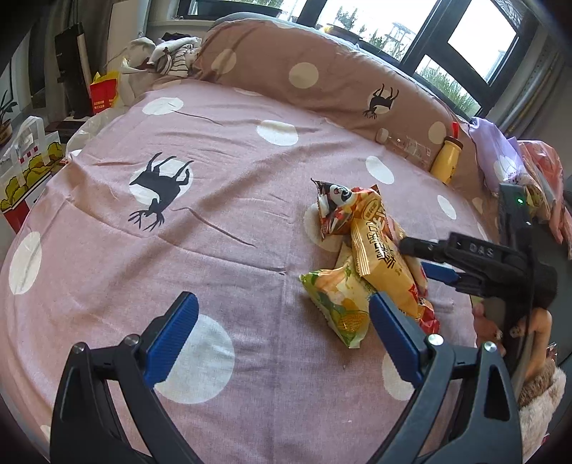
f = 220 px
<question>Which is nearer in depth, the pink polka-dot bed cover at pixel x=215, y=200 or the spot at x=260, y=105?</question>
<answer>The pink polka-dot bed cover at pixel x=215, y=200</answer>
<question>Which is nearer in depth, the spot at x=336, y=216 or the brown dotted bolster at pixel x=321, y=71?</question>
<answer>The spot at x=336, y=216</answer>
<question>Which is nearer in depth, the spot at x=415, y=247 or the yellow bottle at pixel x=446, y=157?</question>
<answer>The spot at x=415, y=247</answer>
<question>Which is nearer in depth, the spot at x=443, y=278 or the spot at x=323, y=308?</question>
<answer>The spot at x=323, y=308</answer>
